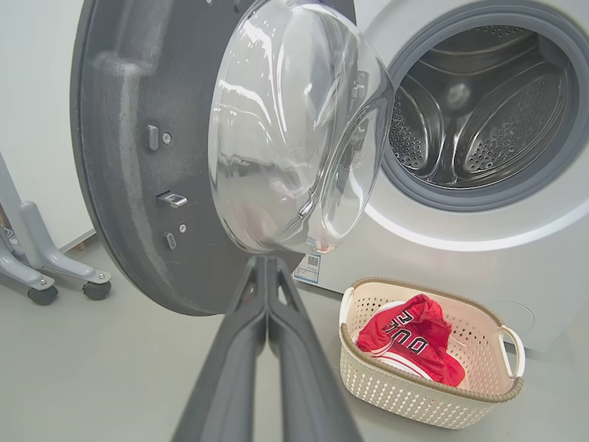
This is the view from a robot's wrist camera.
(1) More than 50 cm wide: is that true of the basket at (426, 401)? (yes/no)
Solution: no
